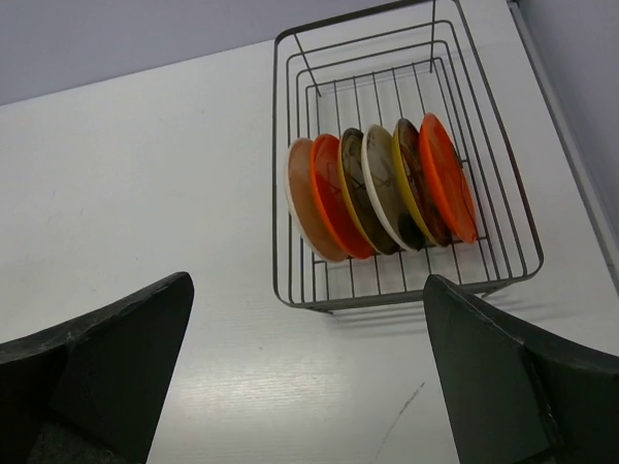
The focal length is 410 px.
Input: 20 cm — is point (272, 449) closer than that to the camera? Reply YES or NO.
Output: NO.
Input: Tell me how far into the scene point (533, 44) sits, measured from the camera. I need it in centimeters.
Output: ~58.8 cm.
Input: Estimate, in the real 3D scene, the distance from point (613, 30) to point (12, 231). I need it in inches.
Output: ~35.5 in.
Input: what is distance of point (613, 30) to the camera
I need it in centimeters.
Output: ~42.5 cm.
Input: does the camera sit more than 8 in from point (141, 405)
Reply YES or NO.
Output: NO.
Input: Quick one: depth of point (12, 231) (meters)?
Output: ~0.694 m.
